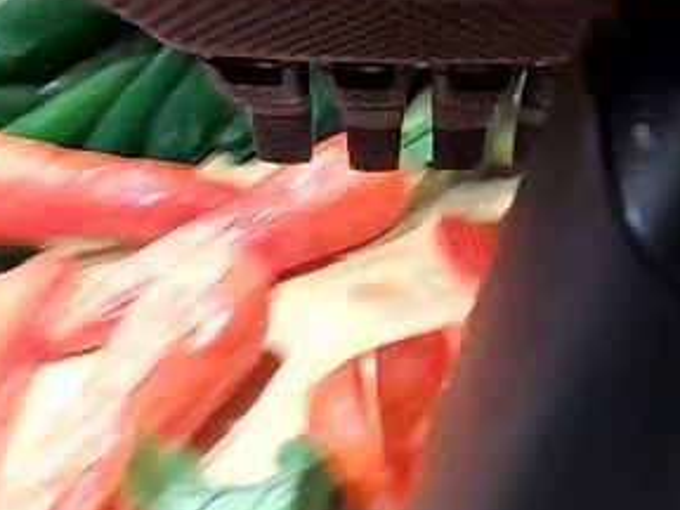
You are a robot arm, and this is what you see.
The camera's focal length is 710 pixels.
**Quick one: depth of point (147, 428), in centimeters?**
19.1

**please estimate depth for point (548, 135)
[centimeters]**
6.0

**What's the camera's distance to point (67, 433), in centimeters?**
18.3

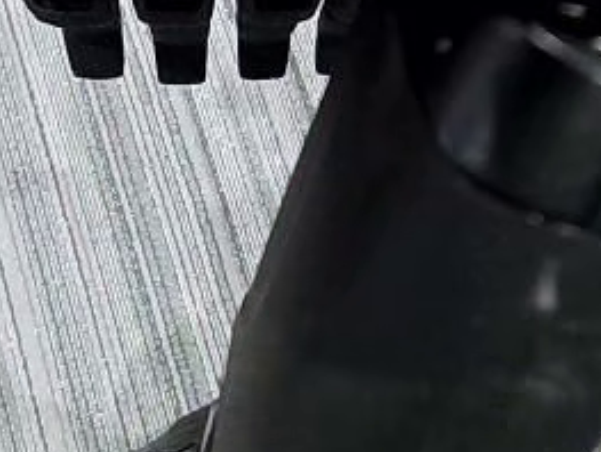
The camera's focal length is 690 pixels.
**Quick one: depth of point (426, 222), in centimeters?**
5.6

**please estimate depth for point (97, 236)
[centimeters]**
59.2

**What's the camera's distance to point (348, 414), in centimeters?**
6.6

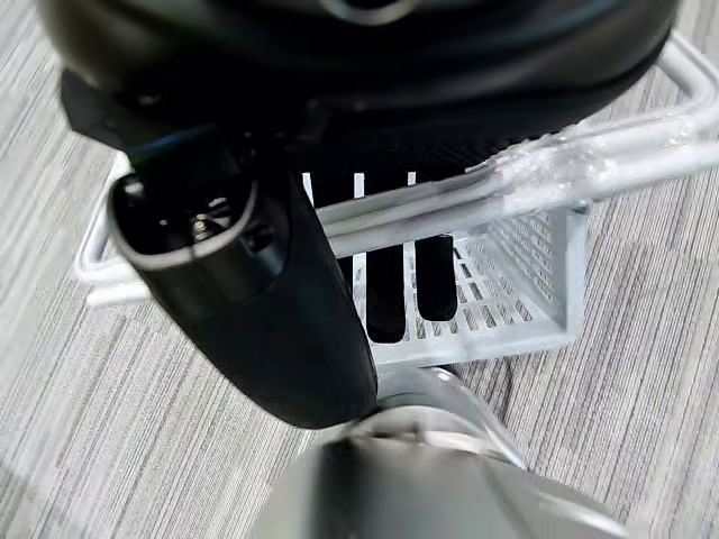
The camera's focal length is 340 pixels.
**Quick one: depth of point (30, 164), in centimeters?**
88.8

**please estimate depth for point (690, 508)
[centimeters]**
49.0

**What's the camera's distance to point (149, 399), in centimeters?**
65.1

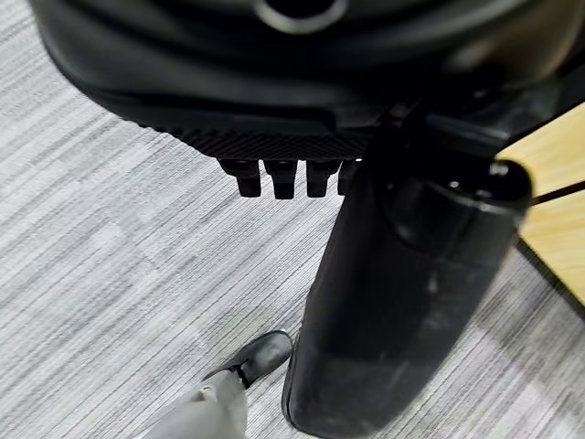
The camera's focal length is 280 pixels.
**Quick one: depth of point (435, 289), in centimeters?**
5.2

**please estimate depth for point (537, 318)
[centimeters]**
62.8

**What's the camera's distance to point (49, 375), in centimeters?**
52.0

